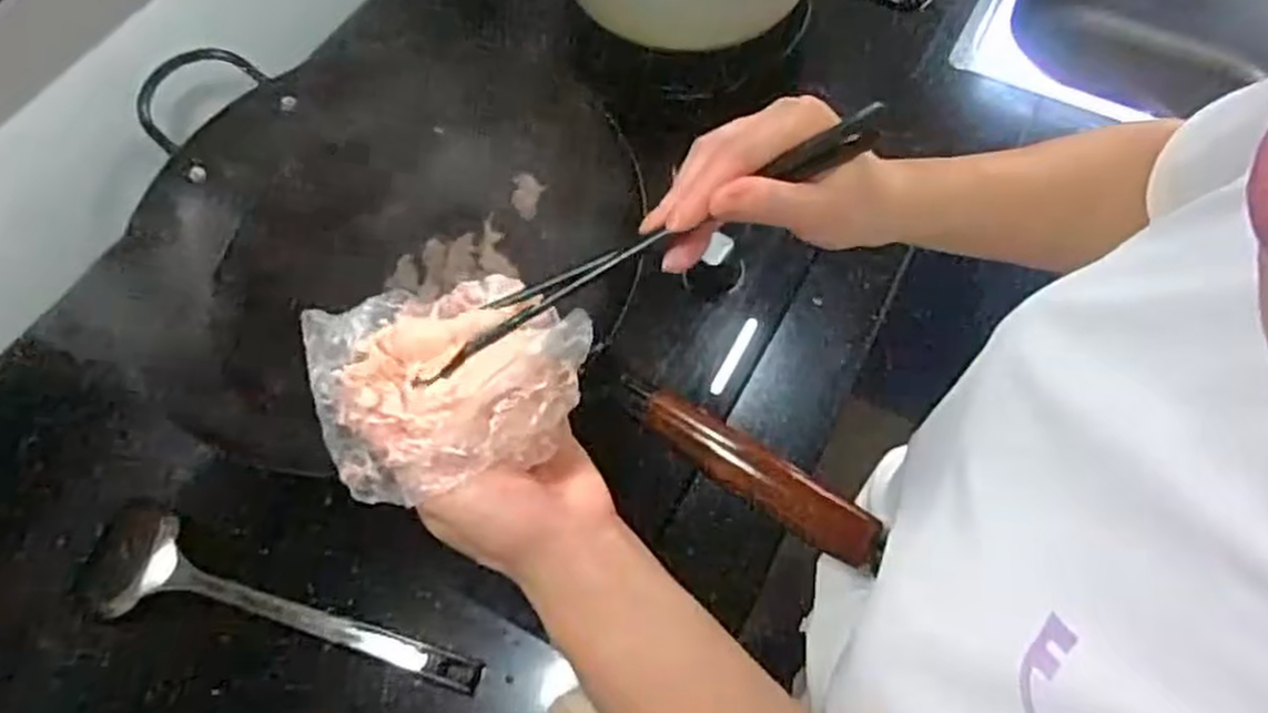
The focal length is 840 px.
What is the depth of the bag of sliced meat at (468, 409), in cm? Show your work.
Opposite edges: (303, 342), (592, 342)
Real span parallel to the image plane ≈ 12.6 cm
Span in the image = 592 - 303 = 289 px
Depth = focal length × real span / span in the image = 840 × 12.6 / 289 = 36.6 cm
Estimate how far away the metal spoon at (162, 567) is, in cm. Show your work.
Opposite edges: (82, 583), (483, 667)
Real span parallel to the image plane ≈ 29.4 cm
Span in the image = √((483 - 82)² + (667 - 583)²) = 410 px
Depth = focal length × real span / span in the image = 840 × 29.4 / 410 = 60.2 cm
